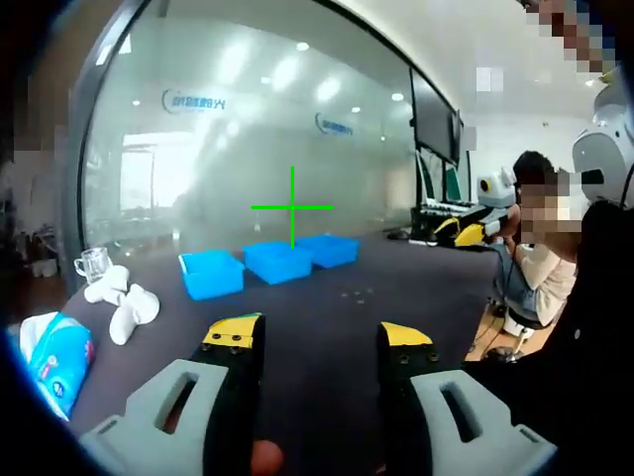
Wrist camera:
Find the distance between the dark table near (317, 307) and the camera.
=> About 361 mm.
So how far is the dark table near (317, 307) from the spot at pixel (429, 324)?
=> They're about 195 mm apart.
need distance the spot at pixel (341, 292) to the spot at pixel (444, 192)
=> Close to 1091 mm.
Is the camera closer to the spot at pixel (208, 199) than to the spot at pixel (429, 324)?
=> nope
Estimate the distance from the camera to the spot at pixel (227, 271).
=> Close to 362 mm.
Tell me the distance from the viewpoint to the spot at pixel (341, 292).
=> Maybe 423 mm.
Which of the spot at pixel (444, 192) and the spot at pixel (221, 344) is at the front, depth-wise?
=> Looks like the spot at pixel (221, 344).
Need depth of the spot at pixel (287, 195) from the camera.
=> Its depth is about 802 mm.
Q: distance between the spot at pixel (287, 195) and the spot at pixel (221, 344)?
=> I get 761 mm.
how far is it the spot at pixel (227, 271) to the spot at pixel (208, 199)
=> About 372 mm, straight-line.
